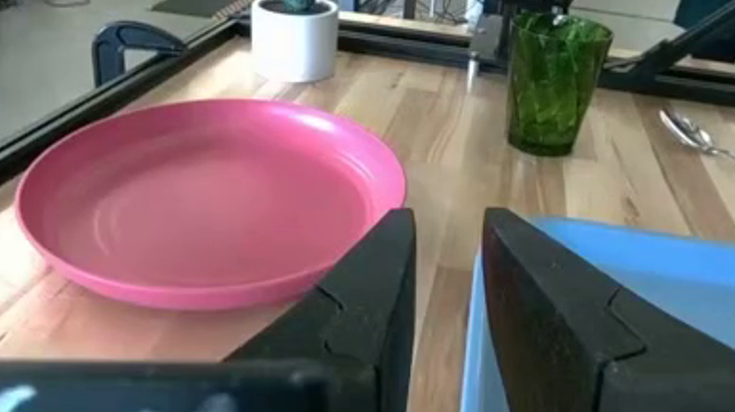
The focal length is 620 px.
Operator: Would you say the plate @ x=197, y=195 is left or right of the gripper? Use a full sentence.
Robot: To bring the tool in line with the plate @ x=197, y=195, nudge it left.
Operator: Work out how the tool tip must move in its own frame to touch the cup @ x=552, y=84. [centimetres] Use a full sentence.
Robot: The hand-frame displacement from the fingertips to the cup @ x=552, y=84 is 11.9cm right, 8.8cm down and 41.6cm forward.
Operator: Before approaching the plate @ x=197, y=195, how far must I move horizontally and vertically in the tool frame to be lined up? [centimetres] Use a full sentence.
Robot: Aligning the claw with the plate @ x=197, y=195 in the gripper's own frame takes 15.8cm left and 14.2cm down.
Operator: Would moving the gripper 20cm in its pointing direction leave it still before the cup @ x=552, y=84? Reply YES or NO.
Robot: YES
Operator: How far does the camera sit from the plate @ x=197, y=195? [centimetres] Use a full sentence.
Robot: In camera coordinates, the plate @ x=197, y=195 has a depth of 44.9cm.
